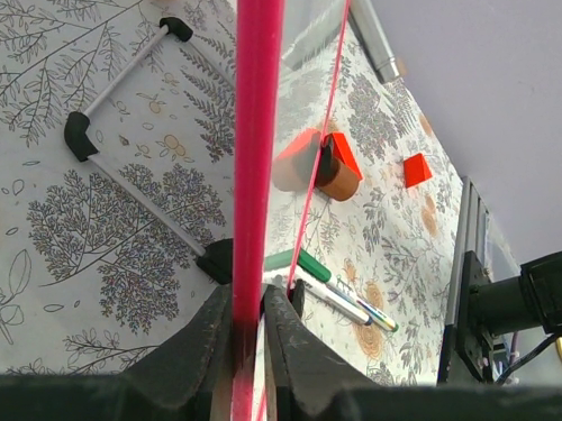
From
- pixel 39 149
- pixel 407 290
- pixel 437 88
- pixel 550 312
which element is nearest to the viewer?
pixel 39 149

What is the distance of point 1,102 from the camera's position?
22.0 centimetres

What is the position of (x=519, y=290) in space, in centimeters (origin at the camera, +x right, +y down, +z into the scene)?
(27.2, 9.2, 56.1)

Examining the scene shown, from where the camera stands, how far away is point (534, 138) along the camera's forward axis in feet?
2.581

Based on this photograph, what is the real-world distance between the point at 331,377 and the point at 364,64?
2.058ft

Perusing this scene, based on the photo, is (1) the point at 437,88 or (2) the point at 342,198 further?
(1) the point at 437,88

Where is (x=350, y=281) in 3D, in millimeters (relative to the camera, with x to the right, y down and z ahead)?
(57, 60, 408)

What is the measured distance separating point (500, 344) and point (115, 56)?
0.564 meters

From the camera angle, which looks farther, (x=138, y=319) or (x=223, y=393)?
(x=138, y=319)

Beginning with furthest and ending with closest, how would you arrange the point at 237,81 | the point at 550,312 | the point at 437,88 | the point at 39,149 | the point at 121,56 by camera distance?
the point at 437,88 > the point at 550,312 > the point at 121,56 > the point at 39,149 > the point at 237,81

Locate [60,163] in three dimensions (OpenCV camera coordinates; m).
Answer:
(-0.109, -0.023, 0.232)

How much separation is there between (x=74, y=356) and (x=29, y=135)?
107mm

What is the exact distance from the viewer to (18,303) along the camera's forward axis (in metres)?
0.190

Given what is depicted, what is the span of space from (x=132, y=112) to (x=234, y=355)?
207mm

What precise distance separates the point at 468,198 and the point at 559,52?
24.0cm

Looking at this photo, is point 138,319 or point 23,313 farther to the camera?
point 138,319

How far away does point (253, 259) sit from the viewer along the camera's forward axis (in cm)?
9.8

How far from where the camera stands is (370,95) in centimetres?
62.8

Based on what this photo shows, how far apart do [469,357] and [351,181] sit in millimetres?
253

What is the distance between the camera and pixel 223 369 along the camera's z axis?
92 millimetres

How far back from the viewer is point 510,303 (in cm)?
56.2

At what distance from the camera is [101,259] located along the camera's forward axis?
9.02 inches

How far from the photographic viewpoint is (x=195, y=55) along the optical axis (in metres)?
0.355
